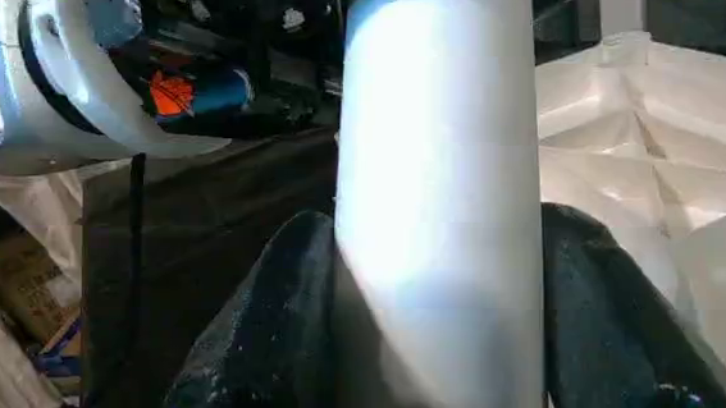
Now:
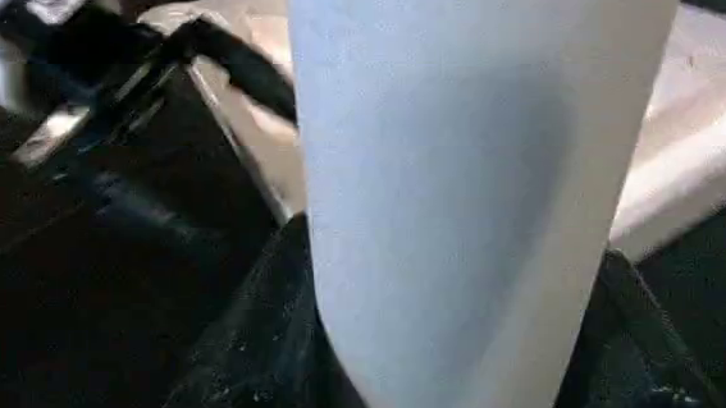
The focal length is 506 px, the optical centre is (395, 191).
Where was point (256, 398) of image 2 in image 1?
on the gripper
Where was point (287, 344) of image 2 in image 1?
on the gripper
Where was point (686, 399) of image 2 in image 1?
on the gripper
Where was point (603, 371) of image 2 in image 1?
on the gripper
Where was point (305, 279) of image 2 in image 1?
on the gripper
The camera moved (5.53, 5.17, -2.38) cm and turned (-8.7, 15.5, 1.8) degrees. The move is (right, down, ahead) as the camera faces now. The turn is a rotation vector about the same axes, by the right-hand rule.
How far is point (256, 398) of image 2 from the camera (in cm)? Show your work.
In image 1: it moves with the camera, so can't triangulate
Depth by eye ≈ 6.2 cm
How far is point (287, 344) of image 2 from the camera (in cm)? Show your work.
In image 1: it moves with the camera, so can't triangulate
Depth by eye ≈ 7.0 cm
